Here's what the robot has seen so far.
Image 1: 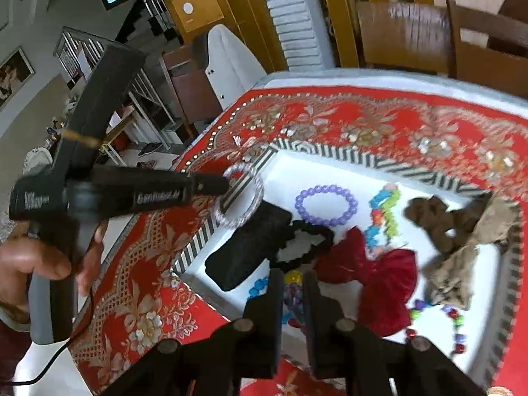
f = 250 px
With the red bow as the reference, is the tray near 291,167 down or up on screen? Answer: up
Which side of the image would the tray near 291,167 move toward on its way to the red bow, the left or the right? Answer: right
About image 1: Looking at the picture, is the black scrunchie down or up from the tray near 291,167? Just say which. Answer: down
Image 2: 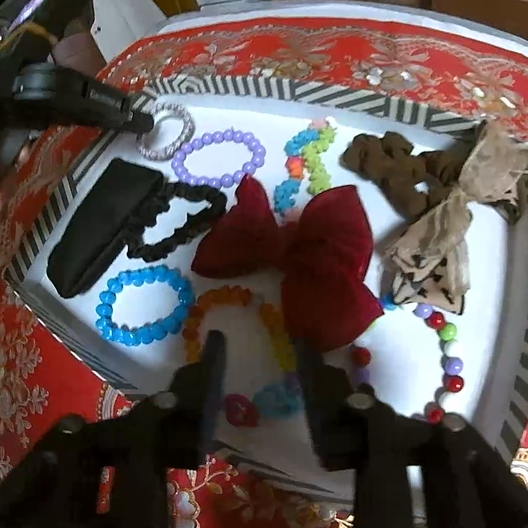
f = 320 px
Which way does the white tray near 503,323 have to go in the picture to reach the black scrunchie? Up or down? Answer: up
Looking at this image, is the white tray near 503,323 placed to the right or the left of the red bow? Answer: right
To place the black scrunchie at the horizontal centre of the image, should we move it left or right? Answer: right
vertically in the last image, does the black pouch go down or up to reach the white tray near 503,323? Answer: down
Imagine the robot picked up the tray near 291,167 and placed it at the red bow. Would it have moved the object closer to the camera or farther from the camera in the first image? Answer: closer
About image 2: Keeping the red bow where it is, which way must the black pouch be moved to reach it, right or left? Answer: right
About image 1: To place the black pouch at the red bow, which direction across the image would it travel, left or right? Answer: right
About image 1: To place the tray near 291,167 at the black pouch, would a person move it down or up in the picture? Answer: down
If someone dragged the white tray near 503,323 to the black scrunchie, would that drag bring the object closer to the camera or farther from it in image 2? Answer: farther
